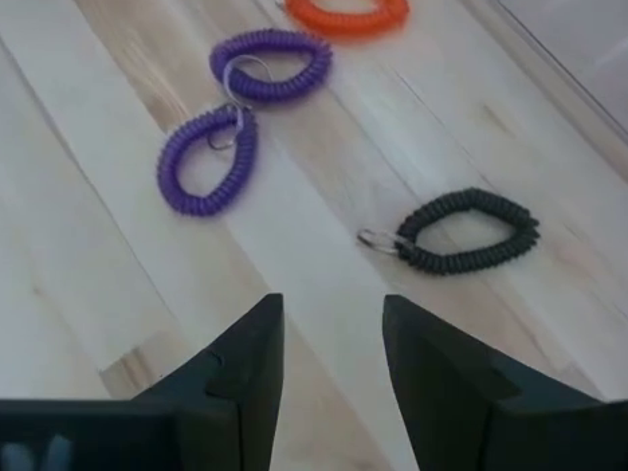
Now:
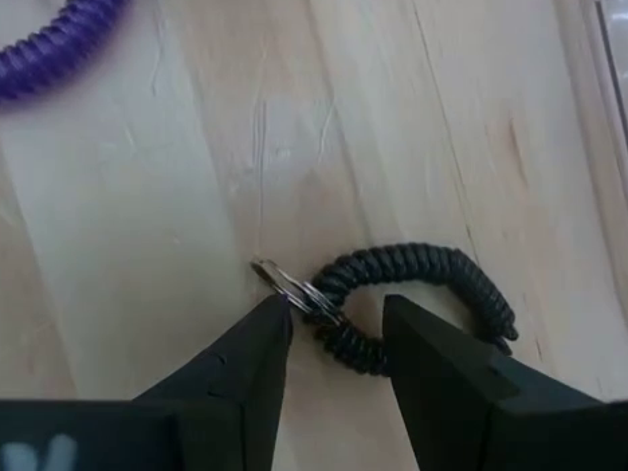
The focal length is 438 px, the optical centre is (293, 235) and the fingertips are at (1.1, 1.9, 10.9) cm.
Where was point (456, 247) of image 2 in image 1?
[471, 186]
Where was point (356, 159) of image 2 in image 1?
[397, 166]
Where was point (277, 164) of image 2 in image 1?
[355, 186]
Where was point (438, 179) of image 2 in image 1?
[448, 155]
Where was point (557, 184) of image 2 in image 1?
[532, 124]
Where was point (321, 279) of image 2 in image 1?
[400, 232]
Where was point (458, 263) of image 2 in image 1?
[476, 194]
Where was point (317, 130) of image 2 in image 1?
[370, 160]
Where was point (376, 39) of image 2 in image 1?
[385, 103]
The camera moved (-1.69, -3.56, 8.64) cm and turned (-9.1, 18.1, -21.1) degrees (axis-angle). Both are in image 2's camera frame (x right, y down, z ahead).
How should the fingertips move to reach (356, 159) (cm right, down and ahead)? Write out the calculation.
In image 1: (397, 166)
Lens distortion: small
With the camera's turn undone = (397, 166) rotated by (9.1, -18.1, 21.1) degrees = (291, 114)
Parallax in x = 291 − 356 = -65 px
Pixels from centre = 291 − 293 = -2 px
Depth = (focal length × move right − pixels from centre × move ahead) / parallax = (438 × (-1.69) − (-2) × 8.64) / (-65) = (-740.22 − (-17.28)) / (-65) = -722.94 / (-65) = 11.1 cm
Right of the camera = (x − centre x) × depth / focal length = (356 − 293) × 11.1 / 438 = 1.6 cm
Down from the camera = (y − centre y) × depth / focal length = (159 − 235) × 11.1 / 438 = -1.9 cm
Offset = (right, down, depth) − fingertips = (1.6, -1.9, 11.1) − (1.1, 1.9, 10.9) = (0.5, -3.8, 0.2) cm
Between the fingers? no
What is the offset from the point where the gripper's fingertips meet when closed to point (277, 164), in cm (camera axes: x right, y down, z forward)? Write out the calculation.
In image 1: (355, 186)
Lens distortion: small
With the camera's turn undone = (355, 186) rotated by (9.1, -18.1, 21.1) degrees = (245, 116)
Parallax in y = 116 − 164 = -48 px
Pixels from centre = 116 − 235 = -119 px
Depth = (focal length × move down − pixels from centre × move ahead) / parallax = (438 × (-3.56) − (-119) × 8.64) / (-48) = (-1559.28 − (-1028.16)) / (-48) = -531.12 / (-48) = 11.1 cm
Right of the camera = (x − centre x) × depth / focal length = (277 − 293) × 11.1 / 438 = -0.4 cm
Down from the camera = (y − centre y) × depth / focal length = (164 − 235) × 11.1 / 438 = -1.8 cm
Offset = (right, down, depth) − fingertips = (-0.4, -1.8, 11.1) − (1.1, 1.9, 10.9) = (-1.5, -3.7, 0.2) cm
Between the fingers? no
